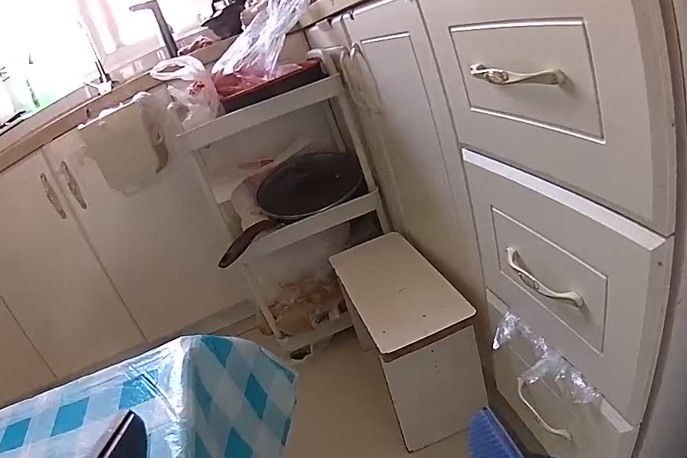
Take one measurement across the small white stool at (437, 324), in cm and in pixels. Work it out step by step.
Real size ≈ 16.9 cm
Edge pixels: (378, 351), (474, 308)
Size in the image = sqrt((474 - 378)^2 + (351 - 308)^2) = 105 px
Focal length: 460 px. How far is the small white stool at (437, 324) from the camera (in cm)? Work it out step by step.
Distance from the camera = focal length * real size / size in the image = 460 * 16.9 / 105 = 74.0 cm
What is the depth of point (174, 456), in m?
0.401
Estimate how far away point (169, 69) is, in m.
0.923
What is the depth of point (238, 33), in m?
1.262
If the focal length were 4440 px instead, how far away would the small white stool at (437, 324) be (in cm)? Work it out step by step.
Distance from the camera = focal length * real size / size in the image = 4440 * 16.9 / 105 = 714.6 cm
